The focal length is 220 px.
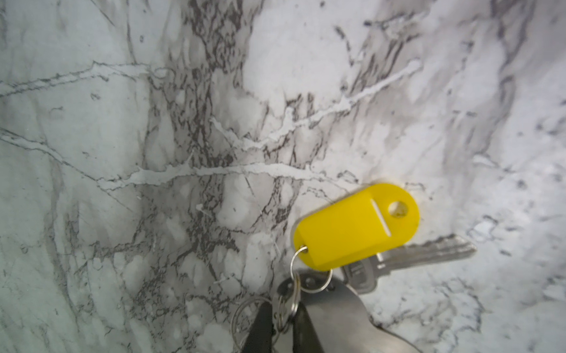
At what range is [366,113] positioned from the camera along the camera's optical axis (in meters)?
0.078

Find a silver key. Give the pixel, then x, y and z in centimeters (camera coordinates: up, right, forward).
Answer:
(434, 252), at (-2.6, 5.5, 8.0)

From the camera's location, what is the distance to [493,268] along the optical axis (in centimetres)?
7.5

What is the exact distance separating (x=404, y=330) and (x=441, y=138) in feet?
0.241

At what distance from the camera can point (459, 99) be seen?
2.72 inches

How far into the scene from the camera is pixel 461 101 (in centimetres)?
6.9

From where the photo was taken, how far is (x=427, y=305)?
0.276 ft

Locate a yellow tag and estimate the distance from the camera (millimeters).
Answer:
[358,226], 81 millimeters

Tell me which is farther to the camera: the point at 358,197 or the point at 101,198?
the point at 101,198

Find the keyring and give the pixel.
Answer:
(340,314)

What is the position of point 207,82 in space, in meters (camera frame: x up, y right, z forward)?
(0.037, -0.032, 0.095)

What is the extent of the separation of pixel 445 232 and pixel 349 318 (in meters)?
0.052

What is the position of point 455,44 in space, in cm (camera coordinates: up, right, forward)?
(3.6, 5.0, 6.7)

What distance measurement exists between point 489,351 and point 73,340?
11.91 inches

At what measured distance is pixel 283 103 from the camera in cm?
8.6

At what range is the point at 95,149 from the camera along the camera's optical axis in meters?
0.126

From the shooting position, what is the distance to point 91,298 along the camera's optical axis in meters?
0.164

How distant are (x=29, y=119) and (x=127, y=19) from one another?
0.104 m

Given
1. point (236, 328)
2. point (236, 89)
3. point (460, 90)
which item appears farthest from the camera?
point (236, 328)
